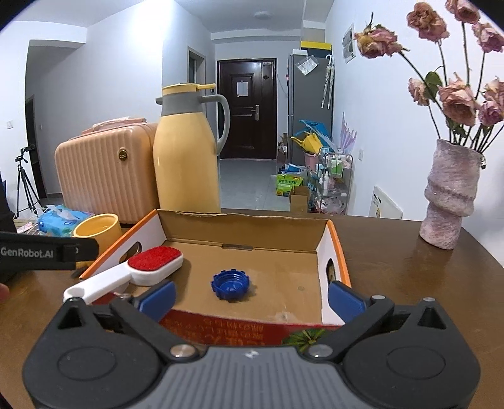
Query: Someone behind the camera has a finger on the blue bottle cap at (231, 283). Should I tell them to slide it right or left to reach the lint brush at (154, 256)?
Result: left
Query: To set a block down between the lint brush at (154, 256) and the blue bottle cap at (231, 283) in the image, which side of the lint brush at (154, 256) should it go on, right or left?
Result: right
